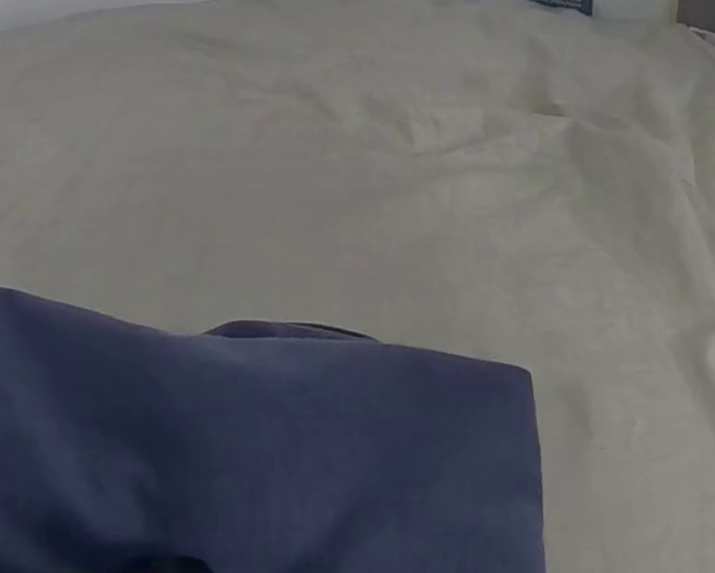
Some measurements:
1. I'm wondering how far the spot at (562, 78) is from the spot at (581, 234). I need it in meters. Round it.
0.27 meters
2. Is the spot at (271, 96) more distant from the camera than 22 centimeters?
yes
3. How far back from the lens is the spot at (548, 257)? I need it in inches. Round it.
9 inches
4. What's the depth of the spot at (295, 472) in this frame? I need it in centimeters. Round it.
11 centimeters
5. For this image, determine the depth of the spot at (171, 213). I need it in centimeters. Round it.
24 centimeters
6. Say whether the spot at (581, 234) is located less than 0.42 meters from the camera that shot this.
yes
